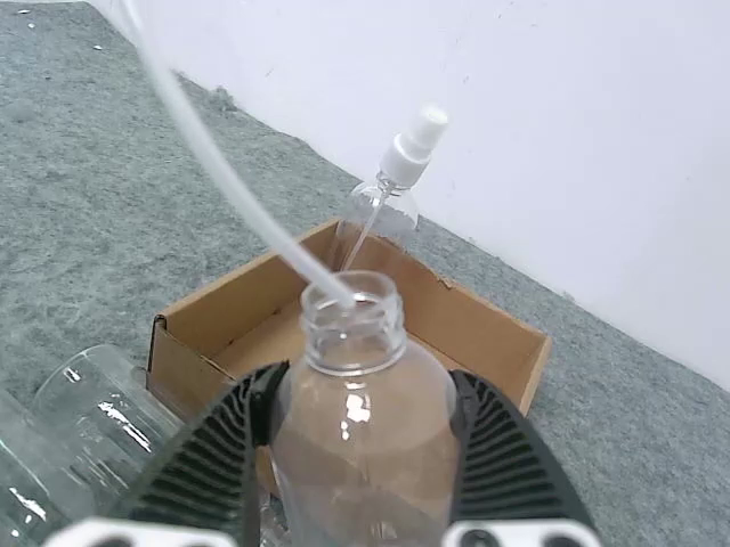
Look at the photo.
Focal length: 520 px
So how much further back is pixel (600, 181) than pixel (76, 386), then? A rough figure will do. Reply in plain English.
Along the optical axis, pixel (600, 181) is offset behind pixel (76, 386) by 0.15 metres.
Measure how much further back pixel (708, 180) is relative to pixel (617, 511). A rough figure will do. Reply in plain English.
Pixel (708, 180) is farther from the camera than pixel (617, 511) by 0.09 metres.
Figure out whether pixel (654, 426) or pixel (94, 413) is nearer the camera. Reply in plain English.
When pixel (94, 413) and pixel (654, 426) are compared by distance to the camera, the closer is pixel (94, 413).
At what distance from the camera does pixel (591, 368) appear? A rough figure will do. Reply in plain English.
The camera sees pixel (591, 368) at a depth of 0.34 metres.
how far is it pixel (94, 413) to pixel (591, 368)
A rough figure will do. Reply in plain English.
The 3D distance between pixel (94, 413) and pixel (591, 368) comes to 0.29 metres.
